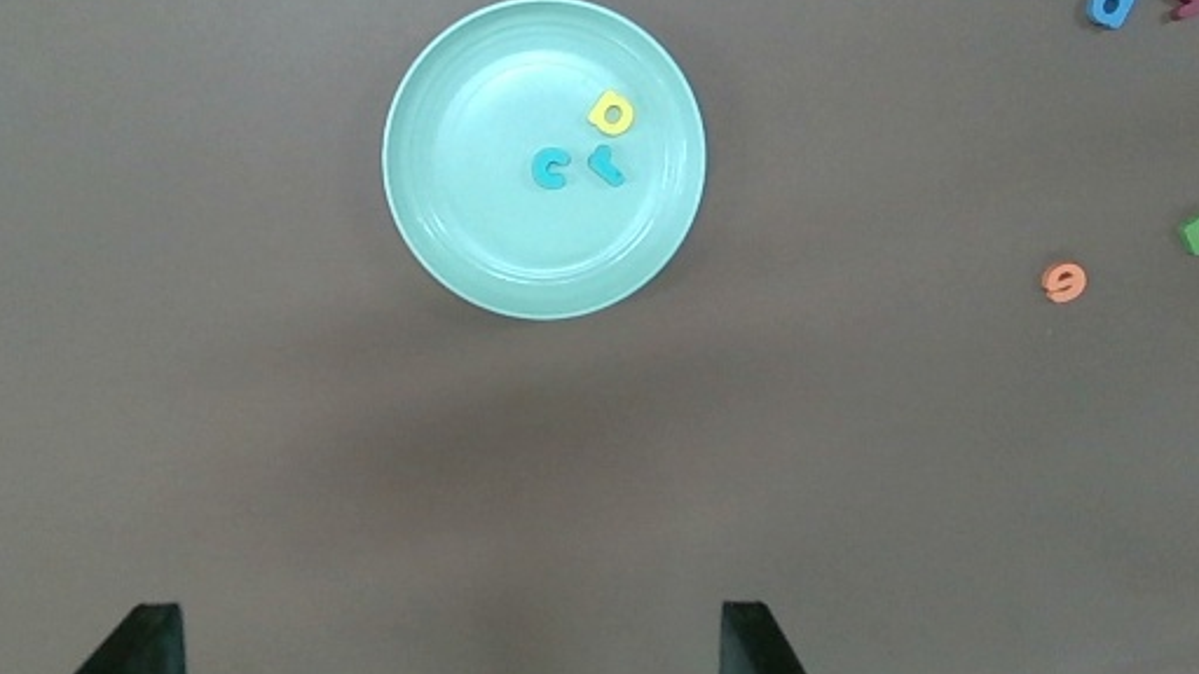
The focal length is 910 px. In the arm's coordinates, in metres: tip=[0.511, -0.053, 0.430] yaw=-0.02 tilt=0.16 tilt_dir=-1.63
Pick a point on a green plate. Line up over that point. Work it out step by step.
Green plate: at (483, 176)
Going straight down, the gripper lands at: (500, 210)
Error right in the picture ≈ -0.010 m
Error up in the picture ≈ 0.022 m
Picture right, in the arm's axes = (cos(yaw), sin(yaw)) = (cos(-0.02), sin(-0.02)) = (1.000, -0.020)
Picture up, in the arm's axes = (-sin(yaw), cos(yaw)) = (0.020, 1.000)
Move = error right × picture right + error up × picture up = -0.010 × (1.000, -0.020) + 0.022 × (0.020, 1.000) = (-0.010, 0.022) m
Target = tip + move = (0.511, -0.053) + (-0.010, 0.022) = (0.501, -0.031) m
Distance to move = √((-0.010)² + 0.022²) = 0.024 m
Lined up before moving (within 0.02 m)? 0.024 ≥ 0.02, so no
